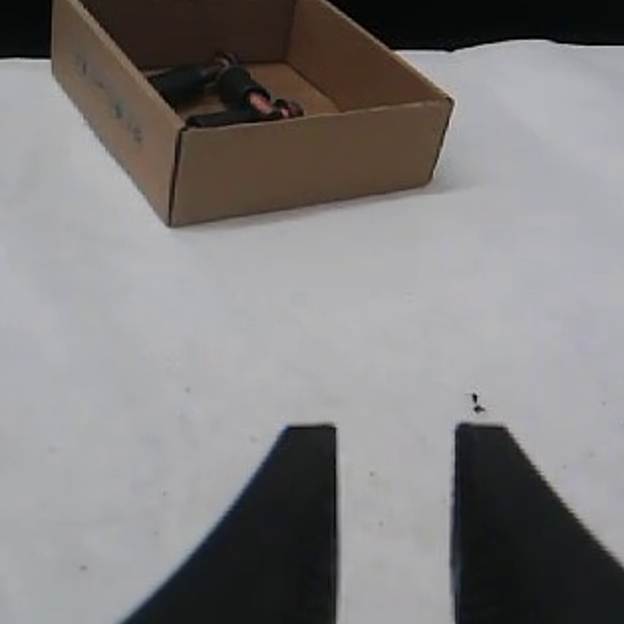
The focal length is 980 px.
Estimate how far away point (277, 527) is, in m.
0.090
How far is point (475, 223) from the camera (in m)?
0.484
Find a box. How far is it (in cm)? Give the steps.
Pixel: (309, 156)
Edges: (74, 104), (453, 108)
Span in the image = √((453 - 74)² + (108 - 104)²) = 379 px
Real span ≈ 18.7 cm
Distance from the camera = focal length × real span / span in the image = 980 × 18.7 / 379 = 48.4 cm
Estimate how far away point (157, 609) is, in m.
0.078
